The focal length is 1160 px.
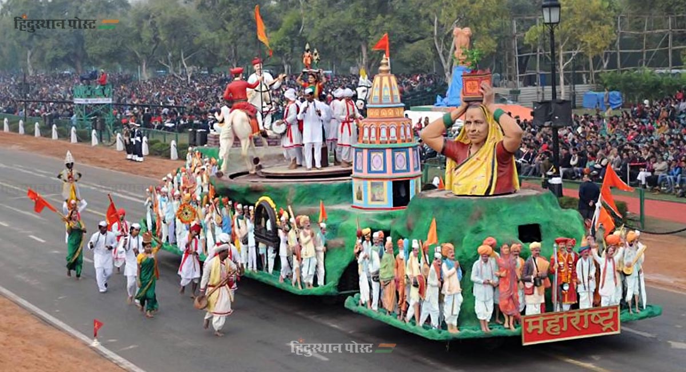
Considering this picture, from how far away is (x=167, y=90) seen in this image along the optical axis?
74562mm

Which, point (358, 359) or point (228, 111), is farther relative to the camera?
point (228, 111)

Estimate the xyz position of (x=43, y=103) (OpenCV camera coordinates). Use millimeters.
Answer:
(-17621, -4855, 68375)

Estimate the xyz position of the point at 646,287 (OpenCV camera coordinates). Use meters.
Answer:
(5.58, 1.85, 21.38)

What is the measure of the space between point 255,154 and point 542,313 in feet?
33.0

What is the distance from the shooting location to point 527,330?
632 inches

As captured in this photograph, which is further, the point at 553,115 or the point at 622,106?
the point at 622,106

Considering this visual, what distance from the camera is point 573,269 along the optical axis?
16.8 m

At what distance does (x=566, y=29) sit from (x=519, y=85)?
8.09m

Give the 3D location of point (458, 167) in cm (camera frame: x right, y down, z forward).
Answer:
(180, -28, 1809)

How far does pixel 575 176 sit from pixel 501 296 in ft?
51.6

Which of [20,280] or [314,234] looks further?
[20,280]

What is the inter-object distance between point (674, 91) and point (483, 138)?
116ft

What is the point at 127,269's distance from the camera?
21438 millimetres

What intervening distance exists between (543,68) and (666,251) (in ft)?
141

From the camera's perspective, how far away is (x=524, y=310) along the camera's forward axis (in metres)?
16.5

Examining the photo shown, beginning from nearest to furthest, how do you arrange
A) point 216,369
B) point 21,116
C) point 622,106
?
point 216,369
point 622,106
point 21,116

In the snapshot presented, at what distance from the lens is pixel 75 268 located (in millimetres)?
23984

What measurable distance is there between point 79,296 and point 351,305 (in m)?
6.43

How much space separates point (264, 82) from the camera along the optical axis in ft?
86.8

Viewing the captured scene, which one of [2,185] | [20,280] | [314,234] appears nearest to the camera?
[314,234]

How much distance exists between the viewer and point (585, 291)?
16844 millimetres

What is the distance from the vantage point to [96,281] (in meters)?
23.6
